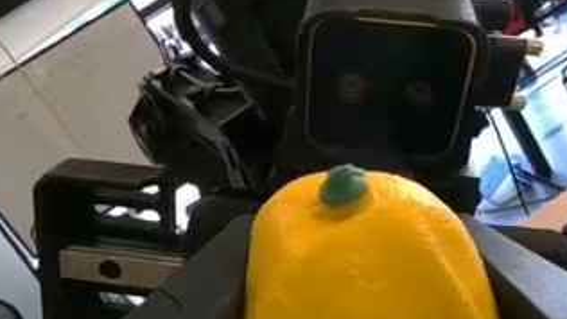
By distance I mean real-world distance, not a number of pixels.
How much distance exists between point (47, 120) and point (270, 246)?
3.331 metres

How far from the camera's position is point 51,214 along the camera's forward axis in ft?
0.549

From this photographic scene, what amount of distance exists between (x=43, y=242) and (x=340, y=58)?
9.8 centimetres

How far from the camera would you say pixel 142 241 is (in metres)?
0.173

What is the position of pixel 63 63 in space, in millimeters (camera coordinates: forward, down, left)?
(3131, -513, 1165)

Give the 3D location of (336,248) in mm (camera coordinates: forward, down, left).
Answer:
(75, 11, -7)

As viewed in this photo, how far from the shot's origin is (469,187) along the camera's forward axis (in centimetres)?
17.3

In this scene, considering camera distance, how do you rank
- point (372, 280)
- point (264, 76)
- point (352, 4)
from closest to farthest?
1. point (372, 280)
2. point (352, 4)
3. point (264, 76)

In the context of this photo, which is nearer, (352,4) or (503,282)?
(503,282)

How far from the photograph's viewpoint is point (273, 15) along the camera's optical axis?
216mm

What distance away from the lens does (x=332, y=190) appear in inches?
3.17

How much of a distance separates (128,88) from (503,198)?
2.019 meters

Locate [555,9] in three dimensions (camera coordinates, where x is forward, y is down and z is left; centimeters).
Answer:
(217.7, -58.1, -105.6)

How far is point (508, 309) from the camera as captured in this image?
7.8 centimetres

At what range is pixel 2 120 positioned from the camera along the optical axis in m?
3.149

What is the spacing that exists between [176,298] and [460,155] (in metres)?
0.118

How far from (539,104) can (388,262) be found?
382.1 cm

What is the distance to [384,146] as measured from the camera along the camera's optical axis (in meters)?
0.170

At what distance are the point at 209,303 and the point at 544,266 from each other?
0.154ft

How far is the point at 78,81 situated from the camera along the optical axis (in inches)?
123.77

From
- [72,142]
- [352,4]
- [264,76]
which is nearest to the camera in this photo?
[352,4]

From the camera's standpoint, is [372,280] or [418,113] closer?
[372,280]

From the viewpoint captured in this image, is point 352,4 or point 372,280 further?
point 352,4
